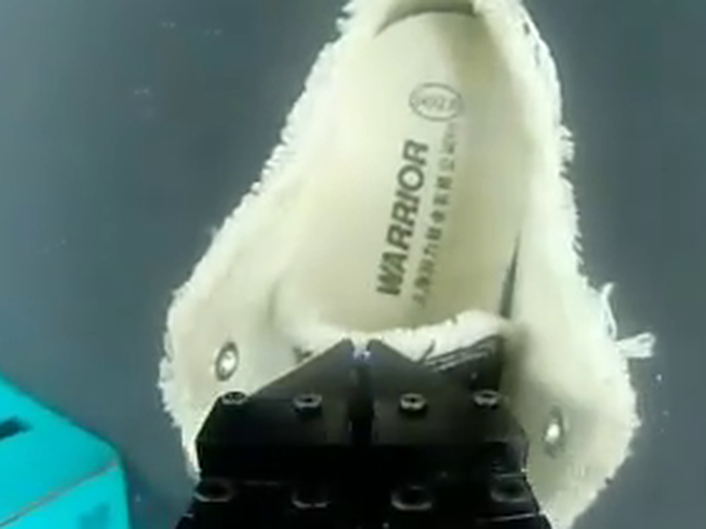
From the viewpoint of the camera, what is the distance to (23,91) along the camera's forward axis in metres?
0.250

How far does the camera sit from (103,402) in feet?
0.833

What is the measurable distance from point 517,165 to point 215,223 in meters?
0.132

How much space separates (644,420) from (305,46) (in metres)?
0.201

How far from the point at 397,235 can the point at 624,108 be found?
0.315 feet

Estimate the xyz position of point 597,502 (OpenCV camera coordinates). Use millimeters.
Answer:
(98, 103, 186)

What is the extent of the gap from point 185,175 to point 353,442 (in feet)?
0.556

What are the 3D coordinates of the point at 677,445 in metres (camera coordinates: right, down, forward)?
(0.127, 0.079, 0.174)

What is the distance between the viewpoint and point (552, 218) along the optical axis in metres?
0.114

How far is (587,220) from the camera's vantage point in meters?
0.175

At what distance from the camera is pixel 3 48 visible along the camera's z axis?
0.834 ft

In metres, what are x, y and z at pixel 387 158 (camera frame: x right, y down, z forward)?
(0.010, -0.030, 0.149)

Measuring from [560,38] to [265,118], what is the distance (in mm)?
120

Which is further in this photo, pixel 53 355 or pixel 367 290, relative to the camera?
pixel 53 355

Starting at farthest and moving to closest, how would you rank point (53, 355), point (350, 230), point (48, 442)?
point (53, 355), point (48, 442), point (350, 230)

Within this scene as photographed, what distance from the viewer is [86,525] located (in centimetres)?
22.6

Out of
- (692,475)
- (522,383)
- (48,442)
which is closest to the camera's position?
(522,383)

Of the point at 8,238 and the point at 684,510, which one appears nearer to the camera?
the point at 684,510

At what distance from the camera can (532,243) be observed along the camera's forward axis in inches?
4.62

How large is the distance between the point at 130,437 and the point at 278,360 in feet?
0.569

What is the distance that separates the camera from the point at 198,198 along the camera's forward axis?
21.9 cm

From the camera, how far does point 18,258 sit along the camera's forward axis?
0.863 feet
